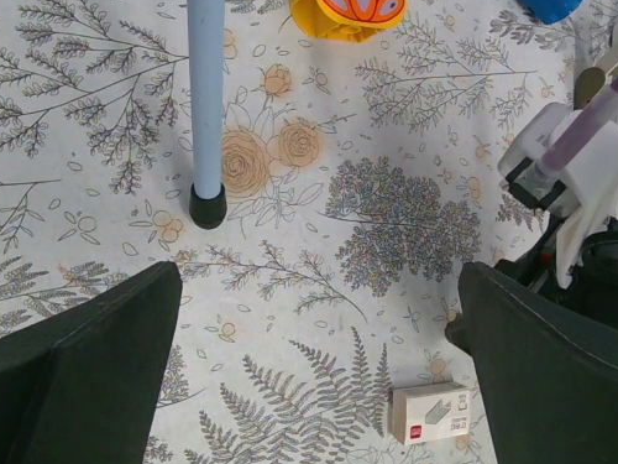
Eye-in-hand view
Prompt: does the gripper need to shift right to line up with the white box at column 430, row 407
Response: Yes.

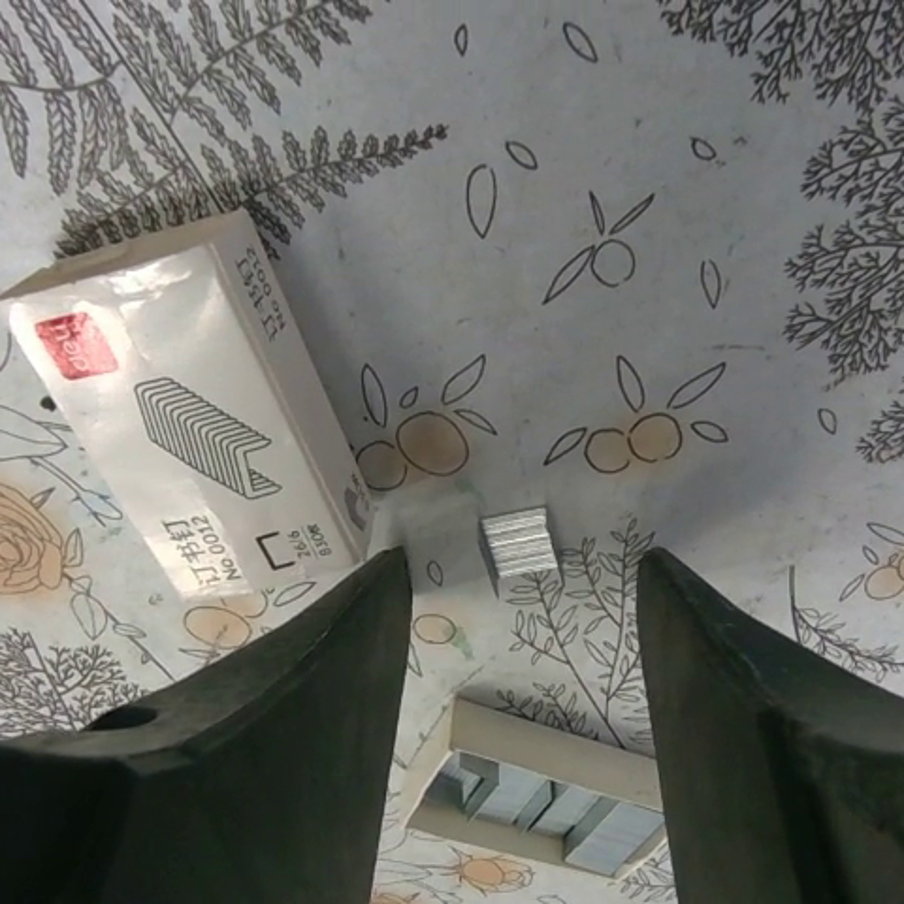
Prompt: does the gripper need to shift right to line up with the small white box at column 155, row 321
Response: No.

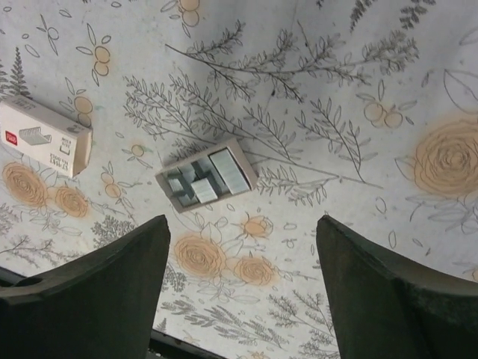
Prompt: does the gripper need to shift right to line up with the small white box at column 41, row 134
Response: No.

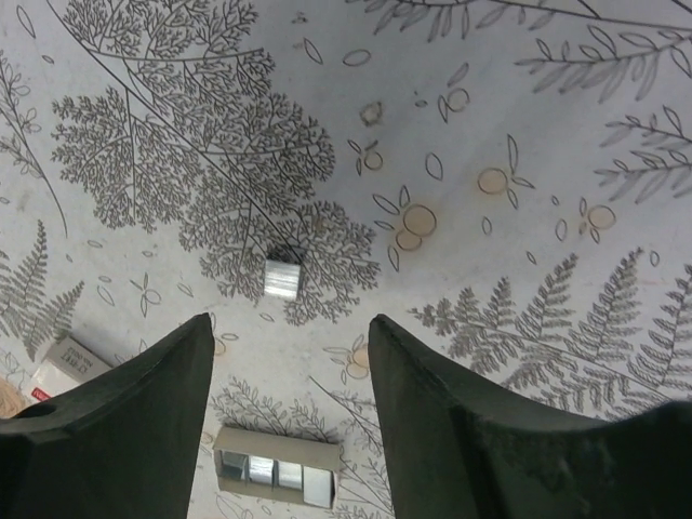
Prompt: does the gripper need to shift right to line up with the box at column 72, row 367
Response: No.

